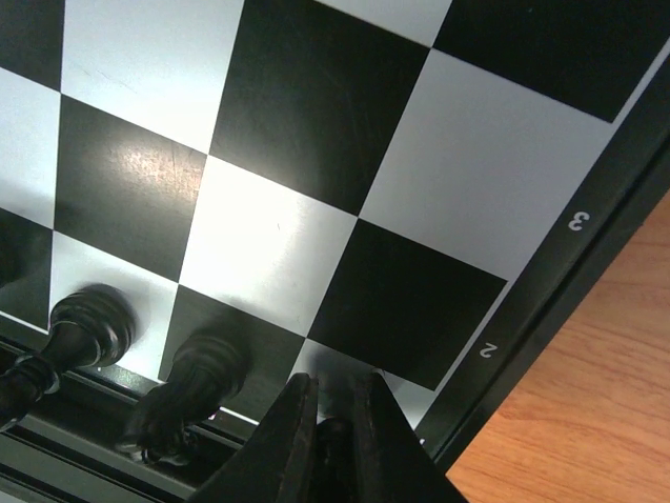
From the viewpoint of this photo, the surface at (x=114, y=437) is 0.152 meters away.
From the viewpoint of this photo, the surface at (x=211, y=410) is 0.090 meters away.
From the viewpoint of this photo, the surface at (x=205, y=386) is 0.089 meters away.
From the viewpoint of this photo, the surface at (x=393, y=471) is 0.055 meters away.
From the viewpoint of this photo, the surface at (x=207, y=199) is 0.084 meters away.
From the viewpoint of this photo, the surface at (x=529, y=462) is 0.118 meters away.
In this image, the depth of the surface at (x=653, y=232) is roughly 0.087 meters.
